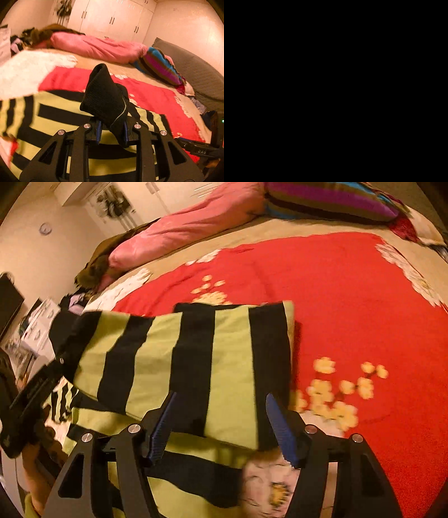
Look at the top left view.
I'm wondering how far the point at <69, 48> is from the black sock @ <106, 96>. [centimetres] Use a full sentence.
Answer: The 3D distance between the black sock @ <106, 96> and the point at <69, 48> comes to 73.7 cm.
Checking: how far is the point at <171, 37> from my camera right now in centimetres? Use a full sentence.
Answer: The camera is separated from the point at <171, 37> by 142.7 cm.
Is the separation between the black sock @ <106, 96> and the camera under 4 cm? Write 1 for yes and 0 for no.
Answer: 0
